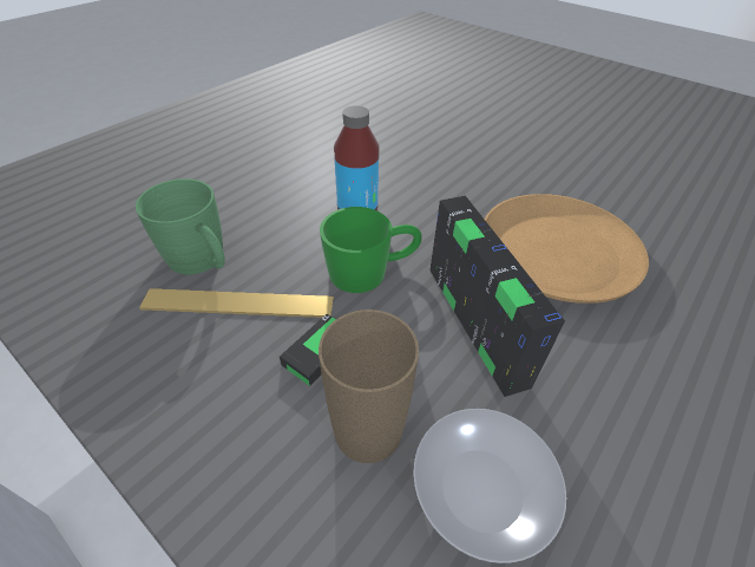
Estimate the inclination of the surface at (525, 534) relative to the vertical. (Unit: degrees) 53
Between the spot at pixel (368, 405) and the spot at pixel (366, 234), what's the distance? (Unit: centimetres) 27
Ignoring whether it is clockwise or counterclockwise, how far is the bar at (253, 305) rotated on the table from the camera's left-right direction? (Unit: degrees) 2
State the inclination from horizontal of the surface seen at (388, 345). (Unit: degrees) 89
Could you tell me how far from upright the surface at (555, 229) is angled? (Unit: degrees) 90
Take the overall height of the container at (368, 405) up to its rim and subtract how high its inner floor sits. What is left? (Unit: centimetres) 11
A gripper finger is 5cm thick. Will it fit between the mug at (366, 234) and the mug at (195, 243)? Yes
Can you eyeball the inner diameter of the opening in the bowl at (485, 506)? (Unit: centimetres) 11
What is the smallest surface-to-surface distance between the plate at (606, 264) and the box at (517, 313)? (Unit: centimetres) 4
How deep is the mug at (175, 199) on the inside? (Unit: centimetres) 8
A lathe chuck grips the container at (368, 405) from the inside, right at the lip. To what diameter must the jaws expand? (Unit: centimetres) 6
